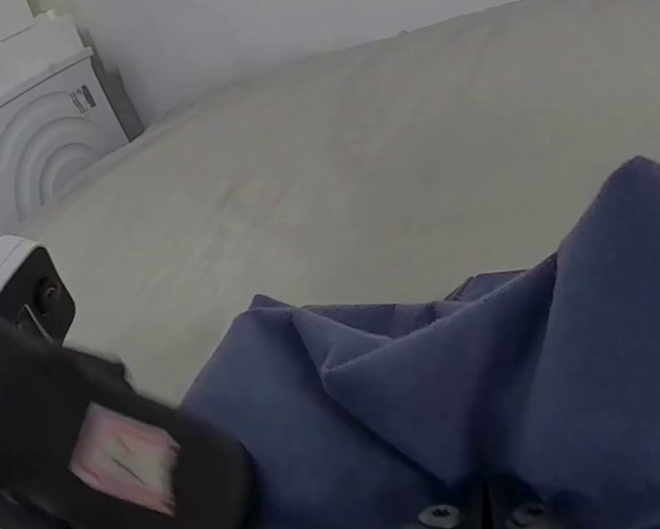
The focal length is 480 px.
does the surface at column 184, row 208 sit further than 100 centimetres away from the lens No
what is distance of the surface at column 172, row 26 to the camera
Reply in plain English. The estimated depth of the surface at column 172, row 26 from the camera is 131.9 centimetres.
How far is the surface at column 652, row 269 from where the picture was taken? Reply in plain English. The surface at column 652, row 269 is at a depth of 8.5 centimetres.
